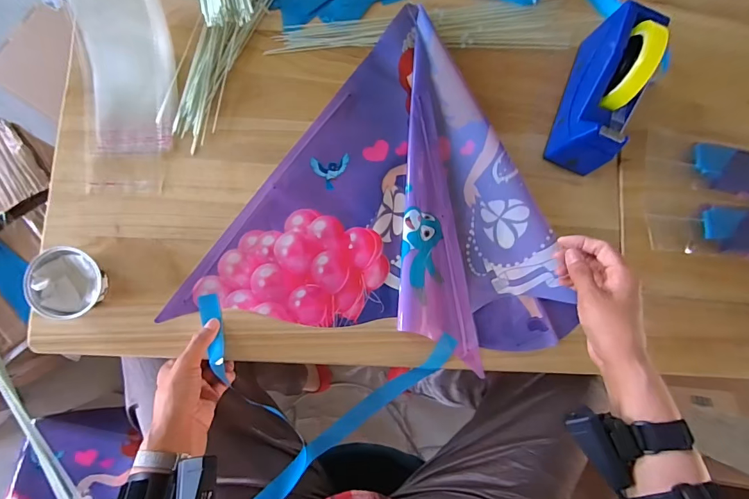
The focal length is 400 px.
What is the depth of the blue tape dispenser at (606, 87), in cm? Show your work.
Edges: (647, 6), (564, 169)
Physical span ≈ 24.5 cm
Apparent span = √((647 - 564)² + (169 - 6)²) = 183 px
Depth = focal length × physical span / apparent span = 400 × 24.5 / 183 = 53.6 cm
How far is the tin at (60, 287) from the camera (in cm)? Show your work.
Edges: (23, 284), (107, 284)
Physical span ≈ 10.0 cm
Apparent span = 107 - 23 = 84 px
Depth = focal length × physical span / apparent span = 400 × 10.0 / 84 = 47.6 cm
